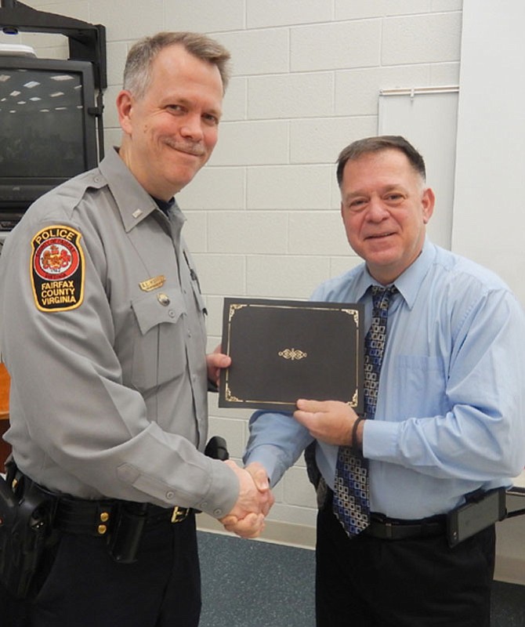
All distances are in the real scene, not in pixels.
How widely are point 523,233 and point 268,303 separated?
135 centimetres

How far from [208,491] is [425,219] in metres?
0.81

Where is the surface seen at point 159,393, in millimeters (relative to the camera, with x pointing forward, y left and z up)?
(1279, 221, -172)

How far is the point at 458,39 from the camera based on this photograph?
91.1 inches

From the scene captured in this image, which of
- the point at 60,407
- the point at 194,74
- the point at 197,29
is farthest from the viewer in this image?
the point at 197,29

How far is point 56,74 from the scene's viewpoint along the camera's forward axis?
8.11ft

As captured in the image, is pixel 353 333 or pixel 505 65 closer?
pixel 353 333

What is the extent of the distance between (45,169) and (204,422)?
158 centimetres

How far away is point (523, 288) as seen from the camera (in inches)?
91.6

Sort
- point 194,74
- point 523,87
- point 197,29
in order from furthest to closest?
point 197,29 → point 523,87 → point 194,74

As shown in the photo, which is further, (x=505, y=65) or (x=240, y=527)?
(x=505, y=65)

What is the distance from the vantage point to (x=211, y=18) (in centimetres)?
262

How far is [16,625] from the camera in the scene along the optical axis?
4.28 ft

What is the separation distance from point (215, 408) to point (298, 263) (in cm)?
82

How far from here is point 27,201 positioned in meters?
2.49

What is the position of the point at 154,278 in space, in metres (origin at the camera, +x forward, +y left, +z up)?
(1.28, 0.23, 0.07)

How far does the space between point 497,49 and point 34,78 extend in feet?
6.00

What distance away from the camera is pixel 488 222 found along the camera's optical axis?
233 centimetres

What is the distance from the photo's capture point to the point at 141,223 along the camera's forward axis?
1295 millimetres

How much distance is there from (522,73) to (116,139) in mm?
1780

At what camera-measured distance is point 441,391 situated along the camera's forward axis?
4.37 ft

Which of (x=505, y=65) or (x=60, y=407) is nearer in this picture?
(x=60, y=407)

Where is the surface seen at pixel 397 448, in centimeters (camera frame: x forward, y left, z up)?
(129, -29, -29)
